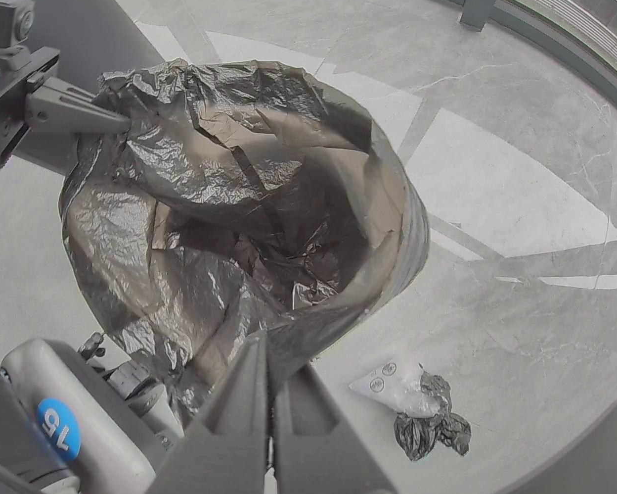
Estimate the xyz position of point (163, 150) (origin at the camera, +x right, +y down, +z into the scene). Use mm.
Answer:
(-95, -62, 143)

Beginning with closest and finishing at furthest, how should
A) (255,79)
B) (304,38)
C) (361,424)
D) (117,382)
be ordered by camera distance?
(255,79)
(117,382)
(361,424)
(304,38)

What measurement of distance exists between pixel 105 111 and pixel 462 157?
0.574m

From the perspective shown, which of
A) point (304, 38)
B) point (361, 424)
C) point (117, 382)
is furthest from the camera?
point (304, 38)

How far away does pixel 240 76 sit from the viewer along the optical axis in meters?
0.124

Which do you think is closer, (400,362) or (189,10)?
(400,362)

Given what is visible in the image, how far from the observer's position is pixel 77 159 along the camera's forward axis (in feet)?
0.412

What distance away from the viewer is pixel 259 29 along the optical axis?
53.6 centimetres

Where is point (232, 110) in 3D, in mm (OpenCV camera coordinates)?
(-44, -81, 134)

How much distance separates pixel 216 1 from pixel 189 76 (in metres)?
0.847

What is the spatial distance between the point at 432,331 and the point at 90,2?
740mm

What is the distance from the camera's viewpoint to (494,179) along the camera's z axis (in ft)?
1.498

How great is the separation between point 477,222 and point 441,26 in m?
0.514

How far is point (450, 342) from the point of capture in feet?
1.461

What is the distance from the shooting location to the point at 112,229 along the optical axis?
14.3 centimetres

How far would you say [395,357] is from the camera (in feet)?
1.486

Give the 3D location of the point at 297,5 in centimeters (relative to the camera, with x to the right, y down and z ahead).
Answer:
(-0.4, -67.4, 53.3)

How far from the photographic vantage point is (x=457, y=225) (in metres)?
0.459

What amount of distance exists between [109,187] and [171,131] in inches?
2.41

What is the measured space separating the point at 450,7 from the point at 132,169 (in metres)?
0.880

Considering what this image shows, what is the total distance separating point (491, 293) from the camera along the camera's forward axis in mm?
444

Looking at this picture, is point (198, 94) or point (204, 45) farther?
point (204, 45)

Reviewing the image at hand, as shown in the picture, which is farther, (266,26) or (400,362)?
(266,26)
